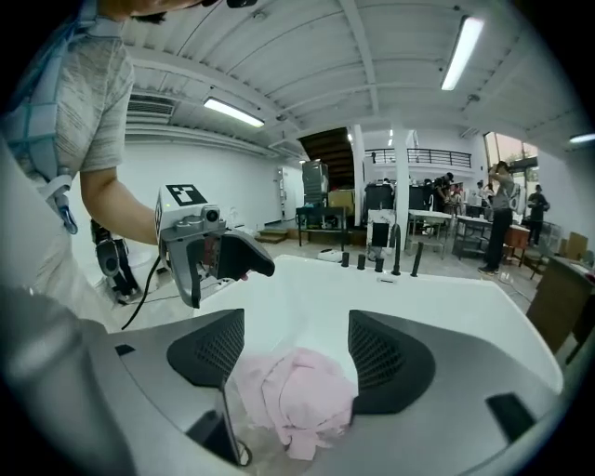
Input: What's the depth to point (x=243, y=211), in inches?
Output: Roughly 152.2in.
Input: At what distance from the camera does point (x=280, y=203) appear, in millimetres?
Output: Roughly 5102mm.
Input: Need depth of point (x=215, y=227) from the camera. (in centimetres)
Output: Approximately 21.1cm.
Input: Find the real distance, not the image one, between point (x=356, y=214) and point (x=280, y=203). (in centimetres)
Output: Looks like 299.9cm.
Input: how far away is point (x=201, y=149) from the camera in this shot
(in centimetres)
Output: The camera is 253.9cm from point (x=201, y=149).
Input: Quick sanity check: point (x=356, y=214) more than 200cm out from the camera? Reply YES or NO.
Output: YES.
